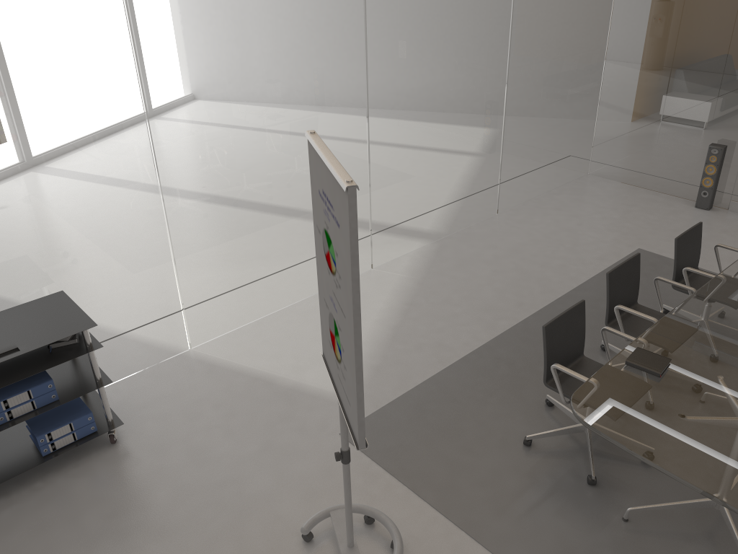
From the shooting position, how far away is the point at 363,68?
5.11 metres

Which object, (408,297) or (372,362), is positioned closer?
(372,362)

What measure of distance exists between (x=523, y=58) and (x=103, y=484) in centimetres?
537

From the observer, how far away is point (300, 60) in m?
4.68

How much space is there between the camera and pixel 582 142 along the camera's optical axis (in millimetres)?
7797

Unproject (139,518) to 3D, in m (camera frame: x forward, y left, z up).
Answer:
(3.47, 1.25, -1.31)

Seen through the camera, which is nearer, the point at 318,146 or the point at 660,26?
the point at 318,146

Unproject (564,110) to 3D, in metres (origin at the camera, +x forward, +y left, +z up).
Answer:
(7.28, -2.23, 1.90)

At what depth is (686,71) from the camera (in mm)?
6863

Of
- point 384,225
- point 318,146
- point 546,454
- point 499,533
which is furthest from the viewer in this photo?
point 384,225

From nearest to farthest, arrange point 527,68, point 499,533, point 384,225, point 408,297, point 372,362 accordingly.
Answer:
1. point 499,533
2. point 372,362
3. point 408,297
4. point 384,225
5. point 527,68

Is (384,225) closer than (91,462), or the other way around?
(91,462)

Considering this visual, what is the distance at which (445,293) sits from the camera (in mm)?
5544

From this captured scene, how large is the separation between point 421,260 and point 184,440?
295 cm

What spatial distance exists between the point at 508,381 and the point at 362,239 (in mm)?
1981

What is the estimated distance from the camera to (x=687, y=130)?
23.2 ft

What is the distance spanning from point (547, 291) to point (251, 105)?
9.55 ft

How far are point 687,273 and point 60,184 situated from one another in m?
4.39

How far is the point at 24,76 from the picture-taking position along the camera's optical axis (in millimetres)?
3513

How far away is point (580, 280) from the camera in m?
5.70

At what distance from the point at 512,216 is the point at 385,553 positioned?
4.54m

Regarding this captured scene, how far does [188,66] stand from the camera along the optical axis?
4.12 meters

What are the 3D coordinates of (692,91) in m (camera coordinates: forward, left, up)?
(6.88, -3.48, 2.00)
